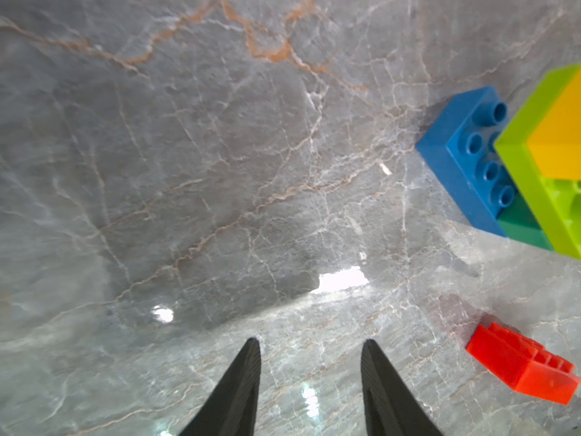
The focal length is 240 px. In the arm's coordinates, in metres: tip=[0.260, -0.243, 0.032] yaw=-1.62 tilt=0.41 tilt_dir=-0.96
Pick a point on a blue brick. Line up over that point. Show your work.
Blue brick: pixel (458, 158)
Spot straight below the gripper: (291, 317)
Offset right in the picture: about 0.071 m
Offset up in the picture: about 0.070 m
Picture right, in the arm's axes = (cos(yaw), sin(yaw)) = (cos(-1.62), sin(-1.62)) = (-0.049, -0.999)
Picture up, in the arm's axes = (-sin(yaw), cos(yaw)) = (0.999, -0.049)
Move = offset right * picture right + offset up * picture up = 0.071 * (-0.049, -0.999) + 0.070 * (0.999, -0.049) = (0.066, -0.074) m
New position = tip + move = (0.260, -0.243) + (0.066, -0.074) = (0.326, -0.317) m
Distance to move = sqrt(0.066^2 + (-0.074)^2) = 0.099 m
Lined up to begin with (within 0.02 m)? 0.099 >= 0.02, so no
